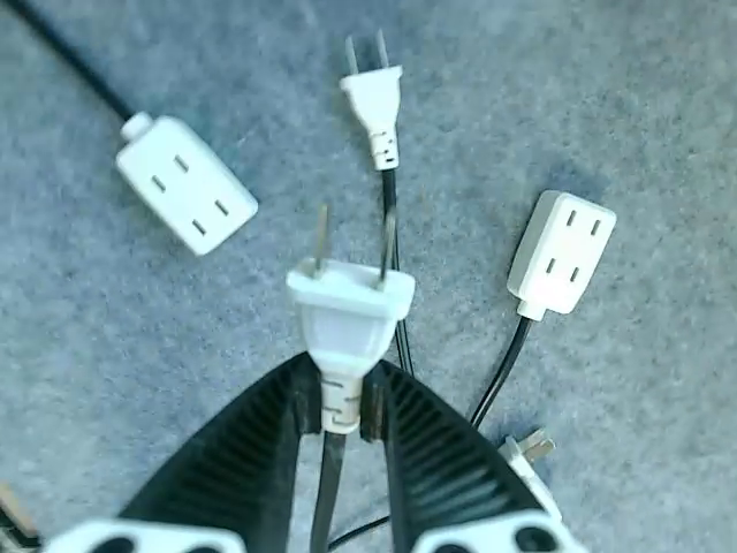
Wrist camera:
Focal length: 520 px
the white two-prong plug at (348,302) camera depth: 4 inches
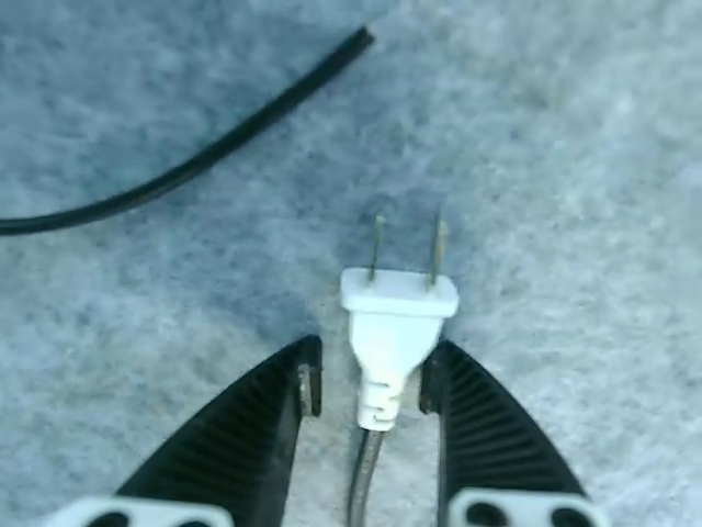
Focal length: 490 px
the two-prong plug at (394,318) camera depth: 4 inches
